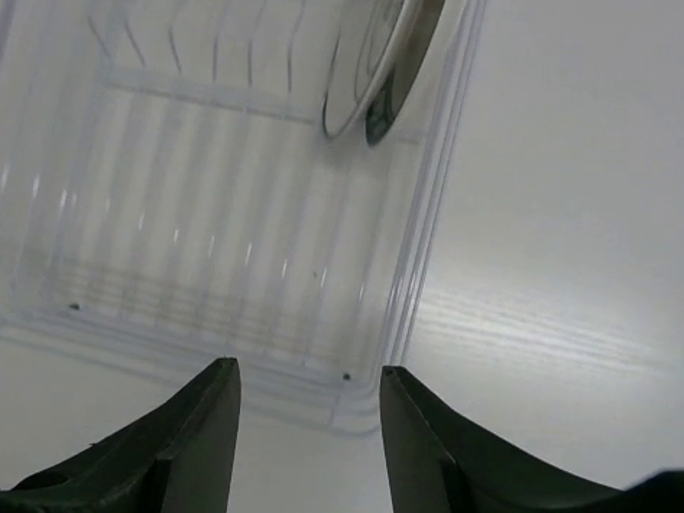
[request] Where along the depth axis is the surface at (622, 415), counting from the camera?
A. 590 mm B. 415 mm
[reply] B. 415 mm
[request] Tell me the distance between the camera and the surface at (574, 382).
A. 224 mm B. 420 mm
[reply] B. 420 mm
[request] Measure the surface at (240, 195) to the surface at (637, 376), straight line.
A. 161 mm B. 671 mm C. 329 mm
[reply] C. 329 mm
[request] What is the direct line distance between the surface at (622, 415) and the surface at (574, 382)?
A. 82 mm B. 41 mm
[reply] B. 41 mm
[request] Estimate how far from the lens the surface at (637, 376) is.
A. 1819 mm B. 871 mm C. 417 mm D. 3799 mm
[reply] C. 417 mm
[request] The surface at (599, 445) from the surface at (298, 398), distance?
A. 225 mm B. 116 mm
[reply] A. 225 mm
